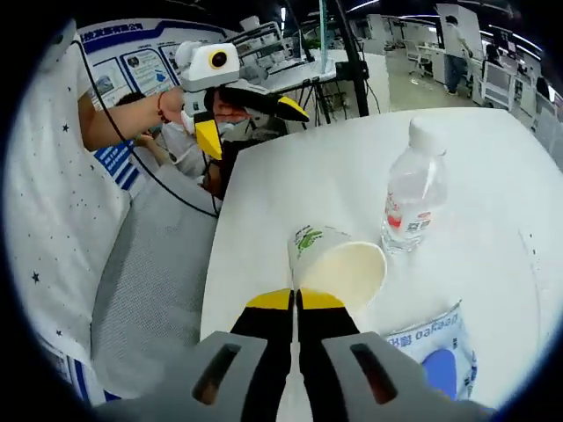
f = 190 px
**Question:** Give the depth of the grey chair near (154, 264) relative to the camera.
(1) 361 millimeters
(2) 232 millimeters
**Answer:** 2

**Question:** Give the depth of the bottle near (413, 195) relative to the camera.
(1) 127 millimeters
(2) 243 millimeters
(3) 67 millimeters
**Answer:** 1

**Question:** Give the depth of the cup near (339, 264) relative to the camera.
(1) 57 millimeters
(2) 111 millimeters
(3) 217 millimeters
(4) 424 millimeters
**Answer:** 2

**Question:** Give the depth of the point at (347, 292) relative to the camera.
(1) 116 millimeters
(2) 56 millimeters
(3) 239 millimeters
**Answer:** 1

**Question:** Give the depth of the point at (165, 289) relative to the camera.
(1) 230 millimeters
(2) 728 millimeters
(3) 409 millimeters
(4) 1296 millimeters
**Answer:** 1

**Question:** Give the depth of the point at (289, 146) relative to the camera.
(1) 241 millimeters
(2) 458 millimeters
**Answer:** 2

